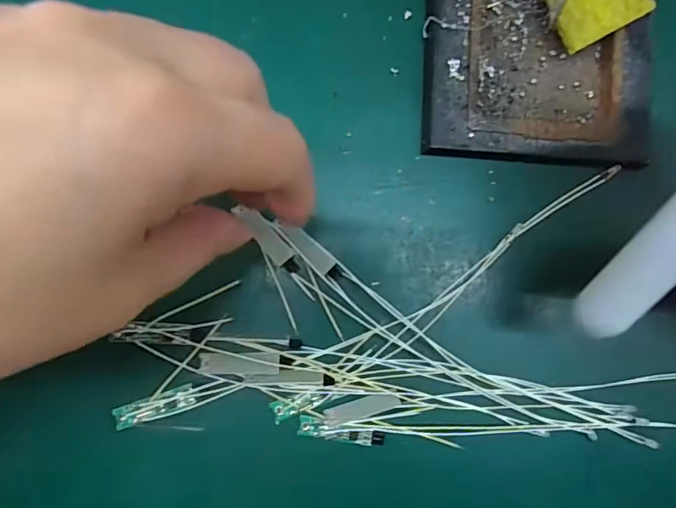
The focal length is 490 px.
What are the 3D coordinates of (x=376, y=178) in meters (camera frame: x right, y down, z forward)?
(0.017, -0.033, 0.215)

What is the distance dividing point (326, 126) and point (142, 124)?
0.423ft

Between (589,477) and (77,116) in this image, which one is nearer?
(77,116)

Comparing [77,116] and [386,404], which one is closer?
[77,116]

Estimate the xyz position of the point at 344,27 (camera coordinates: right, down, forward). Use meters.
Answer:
(0.003, -0.099, 0.219)

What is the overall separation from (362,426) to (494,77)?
0.538 feet

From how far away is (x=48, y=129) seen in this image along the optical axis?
0.088m

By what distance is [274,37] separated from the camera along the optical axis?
0.217 meters

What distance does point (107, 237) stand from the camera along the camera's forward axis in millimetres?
96

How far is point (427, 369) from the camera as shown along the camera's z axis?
20.6cm

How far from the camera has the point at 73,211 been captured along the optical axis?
9.0 centimetres

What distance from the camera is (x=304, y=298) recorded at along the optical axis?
0.209 m

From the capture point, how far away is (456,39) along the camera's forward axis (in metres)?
0.210

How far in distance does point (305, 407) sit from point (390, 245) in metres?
0.078

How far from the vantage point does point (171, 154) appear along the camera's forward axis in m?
0.098

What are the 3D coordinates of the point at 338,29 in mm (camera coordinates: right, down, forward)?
(1, -98, 219)

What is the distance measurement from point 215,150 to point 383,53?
0.139 m

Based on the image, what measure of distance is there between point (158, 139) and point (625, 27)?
0.696 ft

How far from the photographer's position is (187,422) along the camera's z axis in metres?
0.203
